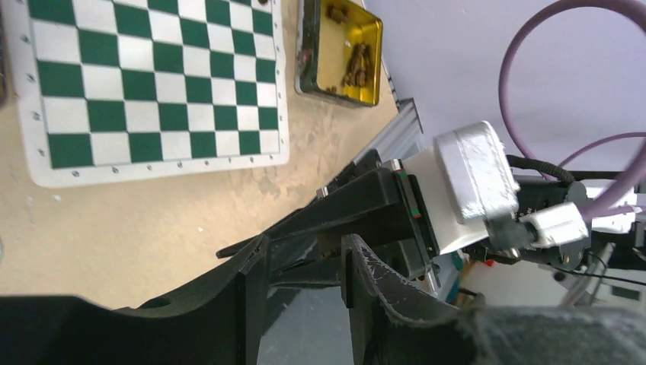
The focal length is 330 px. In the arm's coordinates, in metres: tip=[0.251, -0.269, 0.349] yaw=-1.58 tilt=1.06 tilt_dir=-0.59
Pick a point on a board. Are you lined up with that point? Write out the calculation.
Board: at (148, 76)
Going straight down, the gripper lands at: (121, 202)
Error right in the image ≈ 0.028 m
Error up in the image ≈ 0.155 m
Image right, in the arm's axes = (cos(yaw), sin(yaw)) = (cos(-1.58), sin(-1.58)) = (-0.009, -1.000)
Image up, in the arm's axes = (-sin(yaw), cos(yaw)) = (1.000, -0.009)
Move = error right × image right + error up × image up = 0.028 × (-0.009, -1.000) + 0.155 × (1.000, -0.009) = (0.155, -0.029) m
Goal = tip + move = (0.251, -0.269) + (0.155, -0.029) = (0.406, -0.298) m
Distance to move = √(0.155² + (-0.029)²) = 0.158 m
Lined up (within 0.02 m)? 0.158 ≥ 0.02, so no
